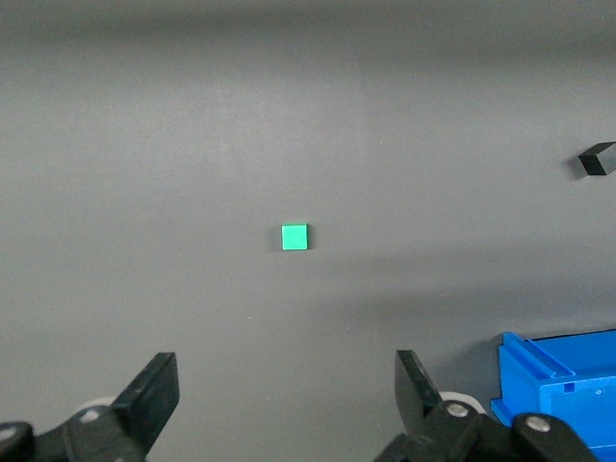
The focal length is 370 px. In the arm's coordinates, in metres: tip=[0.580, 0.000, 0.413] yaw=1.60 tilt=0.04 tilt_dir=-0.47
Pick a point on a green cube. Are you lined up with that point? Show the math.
Green cube: at (294, 231)
Spot straight below the gripper: (310, 240)
Error right in the image ≈ -0.022 m
Error up in the image ≈ 0.019 m
Image right, in the arm's axes = (cos(yaw), sin(yaw)) = (cos(1.60), sin(1.60)) = (-0.029, 1.000)
Image up, in the arm's axes = (-sin(yaw), cos(yaw)) = (-1.000, -0.029)
Move = error right × image right + error up × image up = -0.022 × (-0.029, 1.000) + 0.019 × (-1.000, -0.029) = (-0.018, -0.023) m
New position = tip + move = (0.580, 0.000) + (-0.018, -0.023) = (0.562, -0.023) m
Length of the move = √((-0.018)² + (-0.023)²) = 0.029 m
Lined up (within 0.02 m)? 0.029 ≥ 0.02, so no
